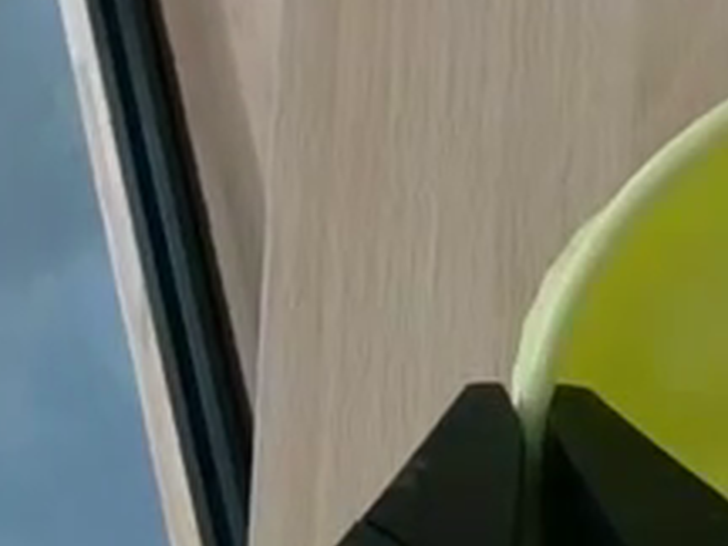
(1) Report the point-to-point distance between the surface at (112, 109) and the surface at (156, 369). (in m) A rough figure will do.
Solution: 0.10 m
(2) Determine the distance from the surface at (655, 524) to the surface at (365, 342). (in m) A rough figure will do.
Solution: 0.16 m
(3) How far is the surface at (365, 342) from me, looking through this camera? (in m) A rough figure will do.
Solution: 0.24 m
